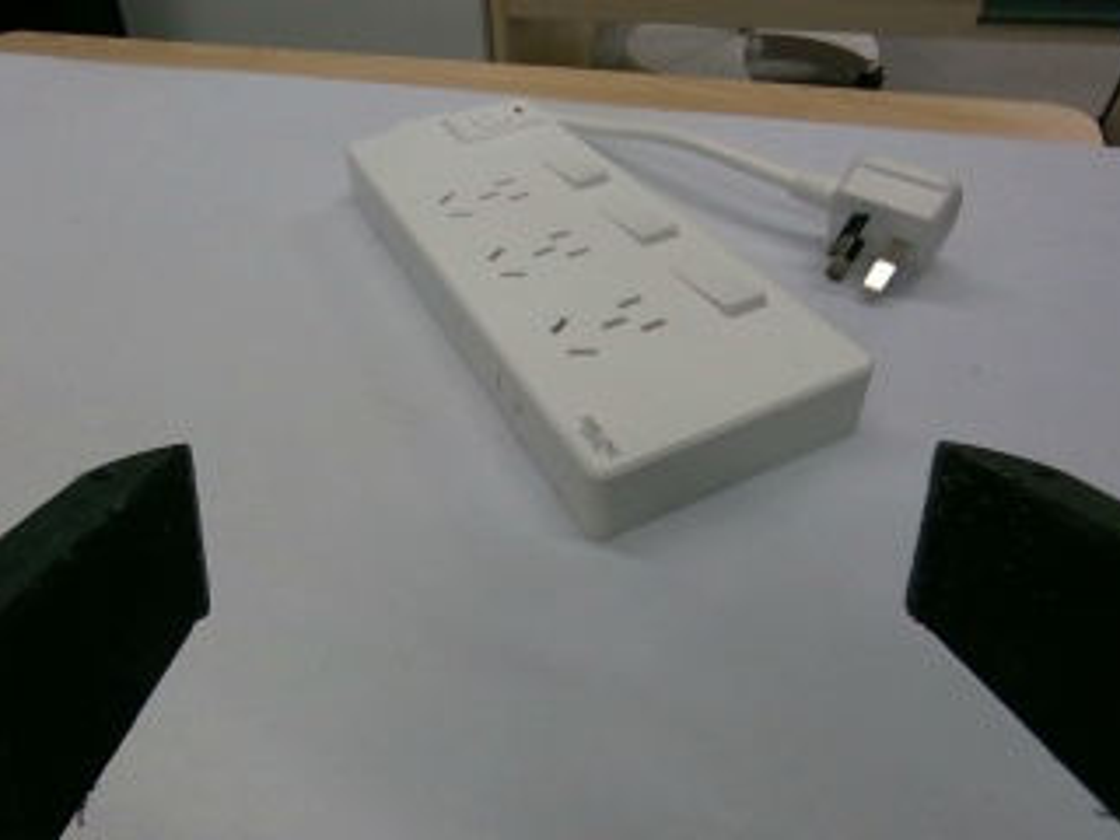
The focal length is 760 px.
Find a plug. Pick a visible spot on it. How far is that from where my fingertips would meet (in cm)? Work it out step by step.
Where the fingertips would meet: at (545, 463), depth ≈ 11.2 cm
Plug: at (897, 201), depth ≈ 24.1 cm
Forward = object depth - fingertip depth = 24.1 - 11.2 = 12.9 cm
Right of the fingertips ≈ 12.2 cm
Down from the fingertips ≈ -7.6 cm
Total distance = √(forward² + right² + down²) = √(12.9² + 12.2² + (-7.6)²) = 19.3 cm
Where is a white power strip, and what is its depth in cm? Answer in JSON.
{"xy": [663, 376], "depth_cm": 20.2}
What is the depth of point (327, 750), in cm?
16.2
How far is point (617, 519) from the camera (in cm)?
19.1
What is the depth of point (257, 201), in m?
0.34
